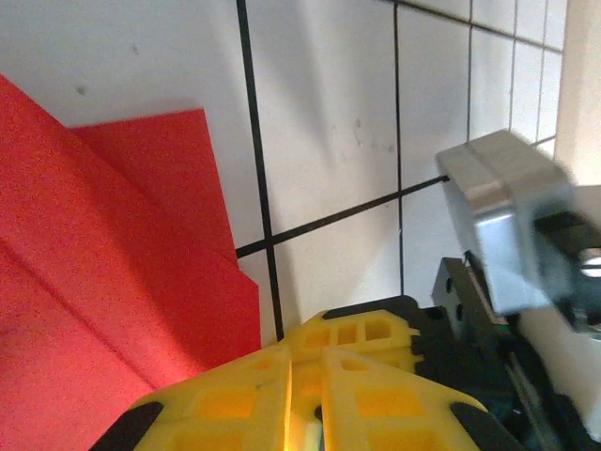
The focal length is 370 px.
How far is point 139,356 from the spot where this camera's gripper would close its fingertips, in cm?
5.1

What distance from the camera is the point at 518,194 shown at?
0.280ft

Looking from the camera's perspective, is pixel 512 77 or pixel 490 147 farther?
pixel 512 77

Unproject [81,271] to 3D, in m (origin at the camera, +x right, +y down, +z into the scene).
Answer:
(-0.056, 0.011, 0.095)

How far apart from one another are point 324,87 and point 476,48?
0.572 ft

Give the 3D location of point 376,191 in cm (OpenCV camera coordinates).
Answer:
(4.1, -1.9, 19.5)

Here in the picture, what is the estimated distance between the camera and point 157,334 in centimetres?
11.1

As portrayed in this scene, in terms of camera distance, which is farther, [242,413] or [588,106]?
[588,106]

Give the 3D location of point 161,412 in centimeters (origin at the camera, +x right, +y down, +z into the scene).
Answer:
(-2.3, 3.1, 6.2)

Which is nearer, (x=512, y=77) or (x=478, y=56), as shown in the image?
(x=478, y=56)

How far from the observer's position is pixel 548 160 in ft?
0.299

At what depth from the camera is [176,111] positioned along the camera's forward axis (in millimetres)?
113

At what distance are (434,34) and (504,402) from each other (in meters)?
0.202

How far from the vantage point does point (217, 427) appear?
0.059m

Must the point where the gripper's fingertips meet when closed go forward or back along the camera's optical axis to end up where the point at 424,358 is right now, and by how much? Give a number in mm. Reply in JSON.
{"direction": "forward", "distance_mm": 27}

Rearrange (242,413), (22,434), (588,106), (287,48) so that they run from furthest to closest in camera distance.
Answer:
(588,106) > (287,48) > (22,434) > (242,413)

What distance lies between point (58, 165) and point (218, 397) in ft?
0.213

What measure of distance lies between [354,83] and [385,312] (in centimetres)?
10.4

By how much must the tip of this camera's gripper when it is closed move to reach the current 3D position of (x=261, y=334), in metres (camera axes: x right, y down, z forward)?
(-0.016, 0.009, 0.056)

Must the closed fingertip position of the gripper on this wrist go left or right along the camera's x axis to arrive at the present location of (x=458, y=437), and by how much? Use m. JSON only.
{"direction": "right", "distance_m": 0.023}

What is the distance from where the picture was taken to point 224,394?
7.2cm

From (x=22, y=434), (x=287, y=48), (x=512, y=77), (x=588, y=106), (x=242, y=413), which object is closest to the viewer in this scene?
(x=242, y=413)

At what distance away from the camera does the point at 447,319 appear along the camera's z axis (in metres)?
0.137

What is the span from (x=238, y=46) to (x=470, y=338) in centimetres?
12.9

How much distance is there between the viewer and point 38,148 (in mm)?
83

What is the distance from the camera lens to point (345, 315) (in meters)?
0.150
